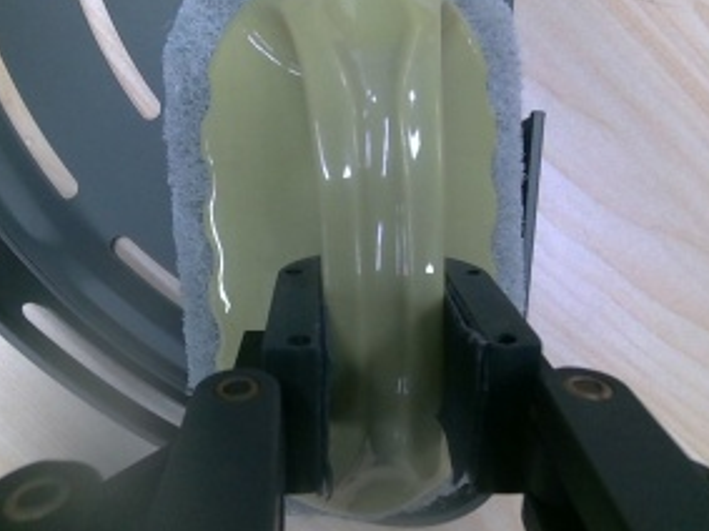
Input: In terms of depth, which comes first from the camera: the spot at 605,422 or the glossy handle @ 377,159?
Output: the spot at 605,422
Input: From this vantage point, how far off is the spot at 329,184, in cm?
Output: 8.8 centimeters
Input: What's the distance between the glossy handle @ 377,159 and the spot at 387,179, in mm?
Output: 4 millimeters
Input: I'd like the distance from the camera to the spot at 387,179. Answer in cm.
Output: 8.7 centimeters
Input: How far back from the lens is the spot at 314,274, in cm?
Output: 9.5 centimeters
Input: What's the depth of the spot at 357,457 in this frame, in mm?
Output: 92 millimeters
